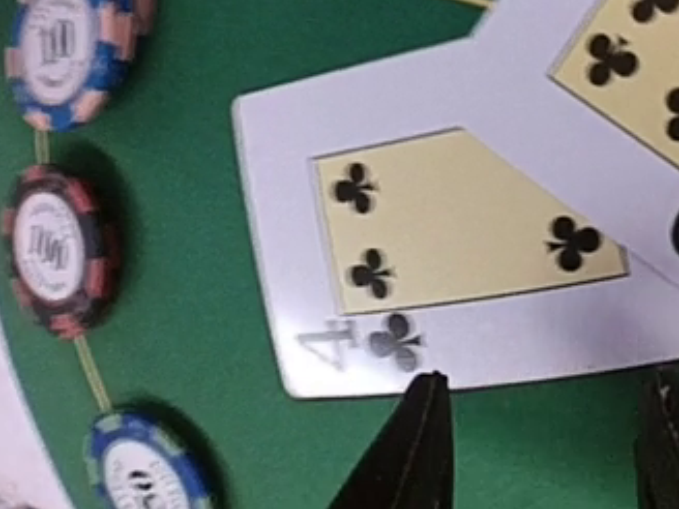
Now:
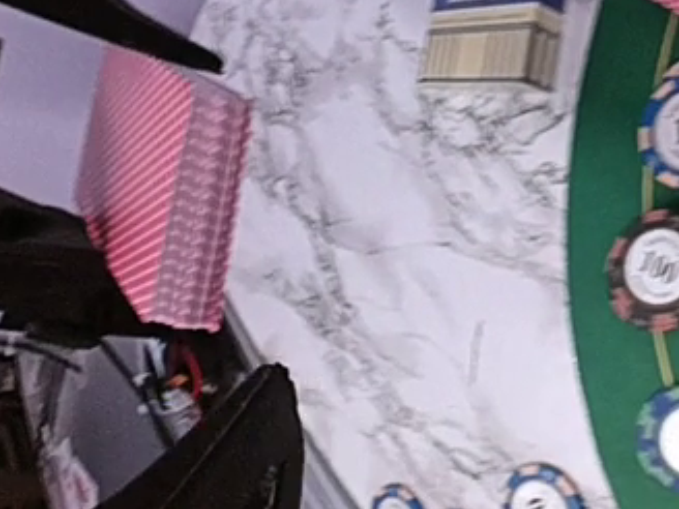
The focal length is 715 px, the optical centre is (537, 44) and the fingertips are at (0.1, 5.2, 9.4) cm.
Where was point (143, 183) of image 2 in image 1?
out of view
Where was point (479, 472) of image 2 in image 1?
out of view
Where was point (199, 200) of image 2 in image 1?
out of view
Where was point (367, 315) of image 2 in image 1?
out of view
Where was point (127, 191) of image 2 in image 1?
out of view
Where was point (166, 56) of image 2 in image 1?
out of view
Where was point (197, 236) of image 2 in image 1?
out of view
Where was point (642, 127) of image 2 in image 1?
[10, 46]
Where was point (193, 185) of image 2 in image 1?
out of view
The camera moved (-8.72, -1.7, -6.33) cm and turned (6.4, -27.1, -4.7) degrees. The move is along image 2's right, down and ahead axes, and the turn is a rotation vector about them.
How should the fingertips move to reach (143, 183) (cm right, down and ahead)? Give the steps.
Match in image 1: out of view, so can't triangulate
Depth by eye: about 16.1 cm
Right of the camera: about -10.1 cm
Down from the camera: about 3.5 cm
From the fingertips = (right, down, depth) - fingertips = (-10.1, 3.5, 16.1) - (0.1, 5.2, 9.4) = (-10.2, -1.7, 6.7) cm
Between the fingers? no
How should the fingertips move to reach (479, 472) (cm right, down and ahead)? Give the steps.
Match in image 1: out of view, so can't triangulate
Depth by eye: about 26.6 cm
Right of the camera: about -2.5 cm
Down from the camera: about 18.2 cm
From the fingertips = (right, down, depth) - fingertips = (-2.5, 18.2, 26.6) - (0.1, 5.2, 9.4) = (-2.6, 13.0, 17.2) cm
Between the fingers? no
